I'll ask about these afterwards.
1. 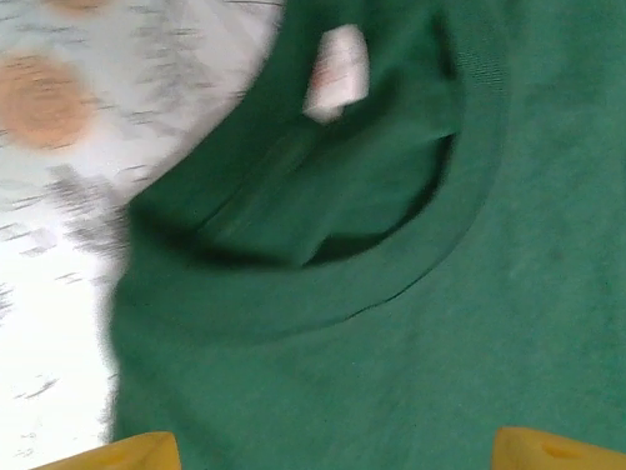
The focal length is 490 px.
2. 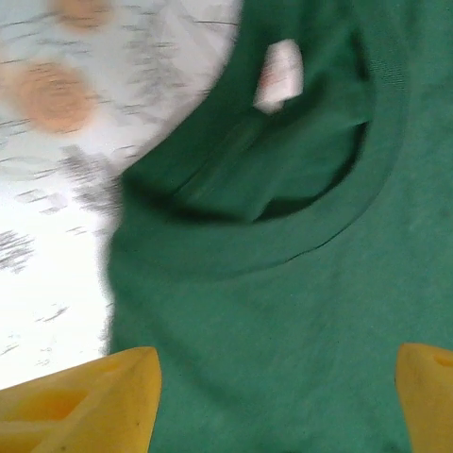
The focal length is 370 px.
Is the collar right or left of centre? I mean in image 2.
right

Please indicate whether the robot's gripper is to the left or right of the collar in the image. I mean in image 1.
left

